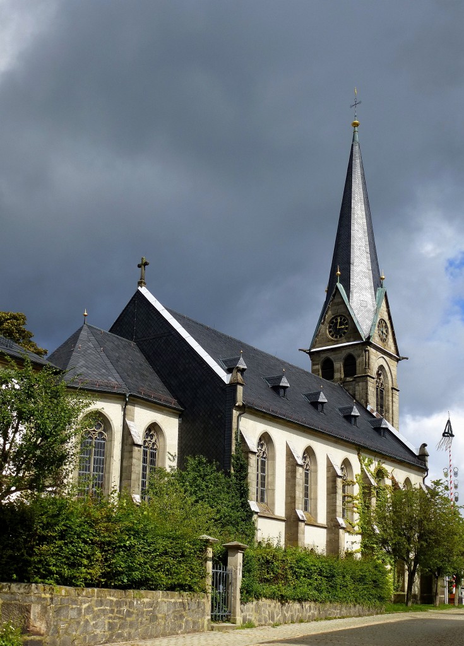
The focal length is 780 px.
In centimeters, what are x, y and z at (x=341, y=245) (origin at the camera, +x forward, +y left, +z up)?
(6191, -875, 621)

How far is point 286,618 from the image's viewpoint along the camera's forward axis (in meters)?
24.8

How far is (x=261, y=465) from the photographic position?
125 feet

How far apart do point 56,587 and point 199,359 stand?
22346 mm

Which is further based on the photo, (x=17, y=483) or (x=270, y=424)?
(x=270, y=424)

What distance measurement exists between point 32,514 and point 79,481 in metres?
3.07

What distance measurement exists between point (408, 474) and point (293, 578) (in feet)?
94.1

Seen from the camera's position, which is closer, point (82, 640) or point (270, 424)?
point (82, 640)

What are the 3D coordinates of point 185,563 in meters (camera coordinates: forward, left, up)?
(20.38, 1.21, -6.30)

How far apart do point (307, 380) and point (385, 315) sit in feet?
42.9

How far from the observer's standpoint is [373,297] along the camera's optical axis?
59.8 metres

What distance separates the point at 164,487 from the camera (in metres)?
32.5

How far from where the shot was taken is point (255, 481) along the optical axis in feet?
117

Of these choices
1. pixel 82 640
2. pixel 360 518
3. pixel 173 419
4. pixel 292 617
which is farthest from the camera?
pixel 360 518

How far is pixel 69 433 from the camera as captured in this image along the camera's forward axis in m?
17.8

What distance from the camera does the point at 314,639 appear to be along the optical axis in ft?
65.1

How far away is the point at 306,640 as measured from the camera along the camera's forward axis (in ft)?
64.2

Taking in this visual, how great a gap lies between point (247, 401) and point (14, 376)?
19571mm

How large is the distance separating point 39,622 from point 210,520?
1631 cm

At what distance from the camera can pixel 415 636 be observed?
69.2 ft

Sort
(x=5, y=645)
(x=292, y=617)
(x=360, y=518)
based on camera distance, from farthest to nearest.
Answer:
(x=360, y=518), (x=292, y=617), (x=5, y=645)

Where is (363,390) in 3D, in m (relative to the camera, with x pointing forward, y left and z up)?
(56.44, -9.54, -4.93)

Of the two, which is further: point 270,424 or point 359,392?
point 359,392
